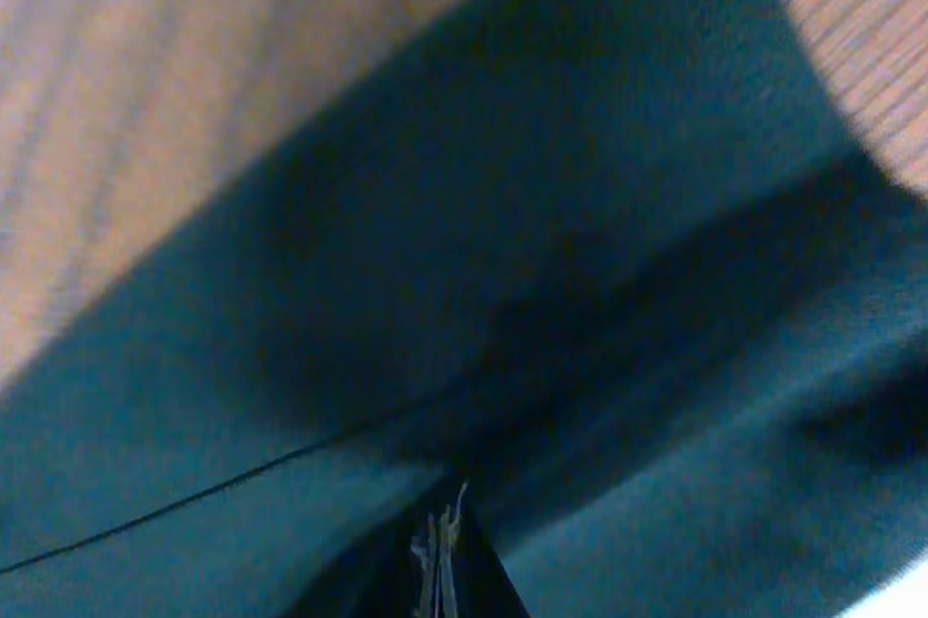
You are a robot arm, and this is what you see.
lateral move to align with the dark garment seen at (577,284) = right by 2.4 centimeters
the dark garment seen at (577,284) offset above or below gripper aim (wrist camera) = up by 3.3 centimeters
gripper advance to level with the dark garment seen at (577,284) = 3.0 centimeters
